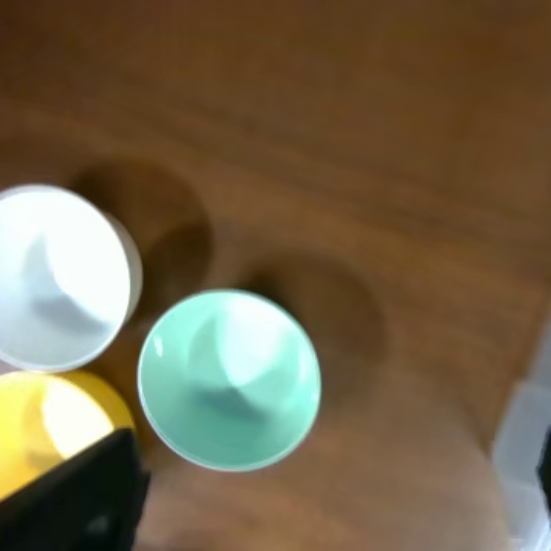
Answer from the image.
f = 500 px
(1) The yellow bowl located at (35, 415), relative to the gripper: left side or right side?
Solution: My answer: left.
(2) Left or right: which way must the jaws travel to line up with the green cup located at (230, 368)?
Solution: Pretty sure it's left.
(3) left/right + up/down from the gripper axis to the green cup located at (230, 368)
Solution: Aligning the claw with the green cup located at (230, 368) in the gripper's frame takes 87 mm to the left and 150 mm down.
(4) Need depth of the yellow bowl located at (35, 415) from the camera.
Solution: I'd estimate 375 mm.
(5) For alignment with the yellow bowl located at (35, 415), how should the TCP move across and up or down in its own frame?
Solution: Go 238 mm to the left and 188 mm down.
